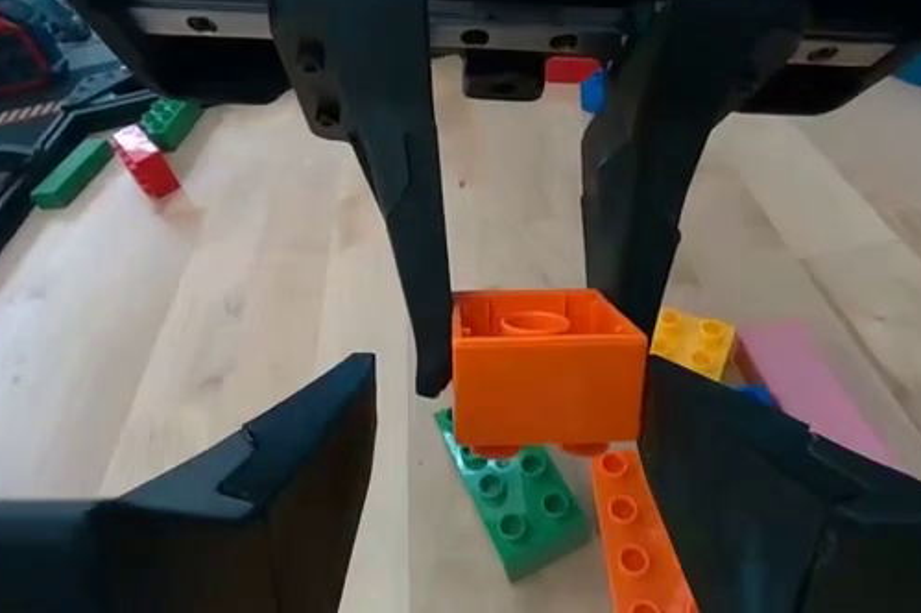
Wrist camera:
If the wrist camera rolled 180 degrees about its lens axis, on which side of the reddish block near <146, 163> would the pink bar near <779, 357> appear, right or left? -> left
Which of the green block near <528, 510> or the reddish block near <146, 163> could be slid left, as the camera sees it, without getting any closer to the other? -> the reddish block
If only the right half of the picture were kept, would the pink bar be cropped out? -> no
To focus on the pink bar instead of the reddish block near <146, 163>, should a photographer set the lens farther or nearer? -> nearer
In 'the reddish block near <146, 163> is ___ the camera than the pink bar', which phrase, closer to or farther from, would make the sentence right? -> farther from
